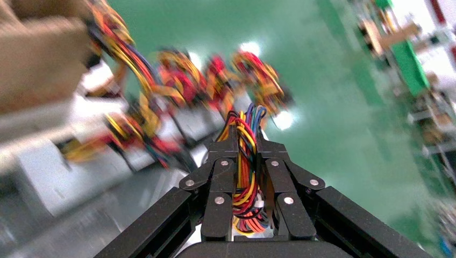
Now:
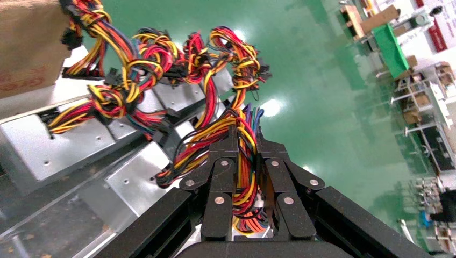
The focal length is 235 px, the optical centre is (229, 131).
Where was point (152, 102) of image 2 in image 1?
[170, 127]
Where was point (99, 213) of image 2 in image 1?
[108, 237]
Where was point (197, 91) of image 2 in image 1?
[216, 115]
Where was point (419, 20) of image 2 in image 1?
[440, 37]
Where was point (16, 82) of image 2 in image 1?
[37, 98]
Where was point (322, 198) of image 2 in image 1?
on the gripper
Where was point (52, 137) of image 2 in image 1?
[67, 167]
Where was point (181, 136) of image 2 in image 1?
[198, 164]
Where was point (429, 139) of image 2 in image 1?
[451, 160]
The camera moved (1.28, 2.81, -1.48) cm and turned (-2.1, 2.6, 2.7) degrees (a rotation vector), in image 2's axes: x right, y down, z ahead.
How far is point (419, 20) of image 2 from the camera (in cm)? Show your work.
Same point in image 1: (440, 37)
Lens distortion: small
Without the rotation = (440, 37) rotated by (2.1, -2.6, -2.7) degrees = (420, 21)
Parallax in x = 420 − 419 = 1 px, too small to triangulate
Depth ≈ 352.3 cm
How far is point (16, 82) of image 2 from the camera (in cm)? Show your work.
Same point in image 1: (37, 98)
Lens distortion: small
Without the rotation = (37, 98) rotated by (2.1, -2.6, -2.7) degrees = (16, 97)
Parallax in y = 97 − 82 = 15 px
Pixels from centre = 97 − 131 = -34 px
Depth = (focal length × move down − pixels from centre × move ahead) / parallax = (235 × 2.81 − (-34) × (-1.48)) / 15 = (660.35 − 50.32) / 15 = 610.03 / 15 = 40.7 cm
